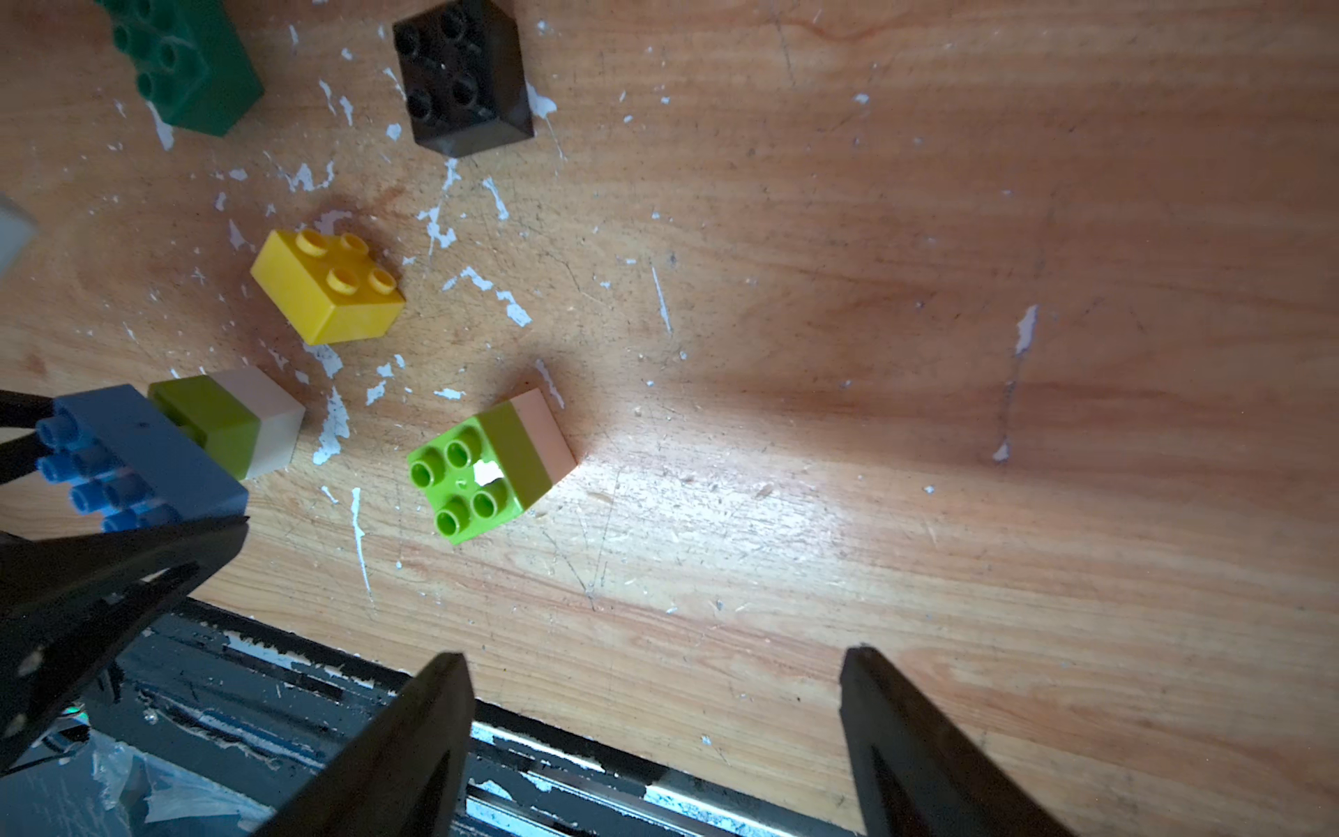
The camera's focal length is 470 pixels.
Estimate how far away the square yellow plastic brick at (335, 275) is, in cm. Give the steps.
Actual size ≈ 3.6 cm
Endpoints: (286, 317), (367, 250)
Size in the image = sqrt((367 - 286)^2 + (317 - 250)^2) = 105 px
Depth = focal length * actual size / size in the image = 470 * 3.6 / 105 = 16.1 cm
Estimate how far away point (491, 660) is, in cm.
21.3
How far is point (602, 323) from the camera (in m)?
0.164
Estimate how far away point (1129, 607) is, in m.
0.137
